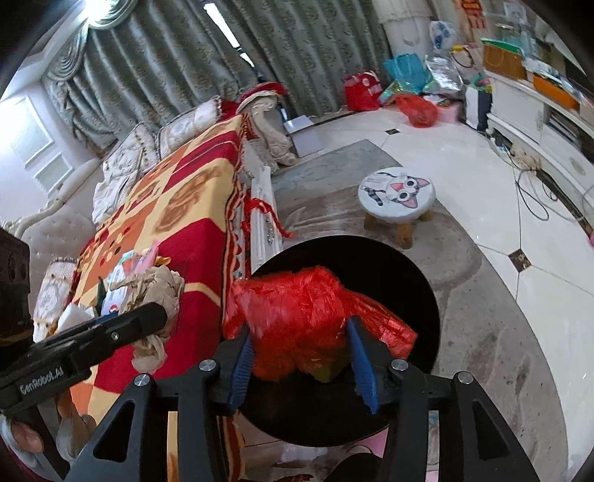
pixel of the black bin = column 408, row 267
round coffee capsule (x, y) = not in frame
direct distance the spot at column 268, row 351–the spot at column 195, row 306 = 0.17 m
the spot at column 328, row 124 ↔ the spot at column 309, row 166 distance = 0.68 m
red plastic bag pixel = column 297, row 315
